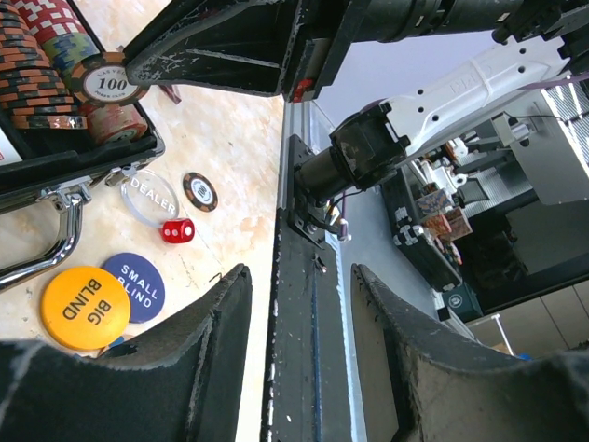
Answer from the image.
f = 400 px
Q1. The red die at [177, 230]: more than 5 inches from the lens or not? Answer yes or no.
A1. Yes

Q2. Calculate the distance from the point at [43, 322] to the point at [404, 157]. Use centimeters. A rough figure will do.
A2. 40 centimeters

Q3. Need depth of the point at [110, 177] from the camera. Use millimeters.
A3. 257 millimeters

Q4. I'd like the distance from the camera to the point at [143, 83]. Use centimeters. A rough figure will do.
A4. 21 centimeters

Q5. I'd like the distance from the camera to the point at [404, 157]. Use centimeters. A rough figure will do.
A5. 48 centimeters

